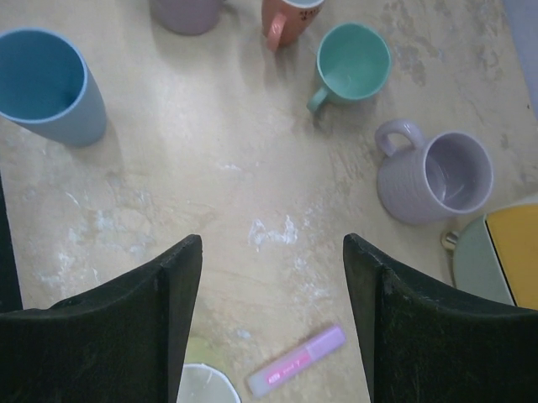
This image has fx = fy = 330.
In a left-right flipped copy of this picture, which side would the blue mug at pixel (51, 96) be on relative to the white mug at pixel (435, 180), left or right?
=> right
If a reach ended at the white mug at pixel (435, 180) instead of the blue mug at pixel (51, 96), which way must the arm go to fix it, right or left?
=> left
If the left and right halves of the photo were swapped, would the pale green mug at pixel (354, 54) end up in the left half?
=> yes
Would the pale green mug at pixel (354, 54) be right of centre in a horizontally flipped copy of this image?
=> no
